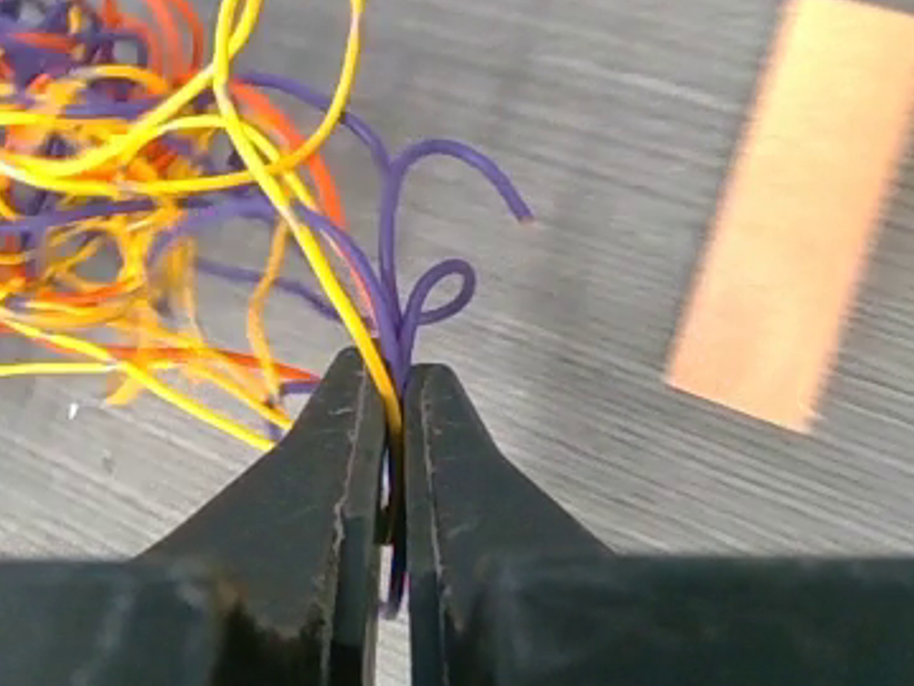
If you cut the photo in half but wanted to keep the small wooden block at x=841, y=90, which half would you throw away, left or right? Left
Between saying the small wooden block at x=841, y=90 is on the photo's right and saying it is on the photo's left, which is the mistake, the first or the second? The second
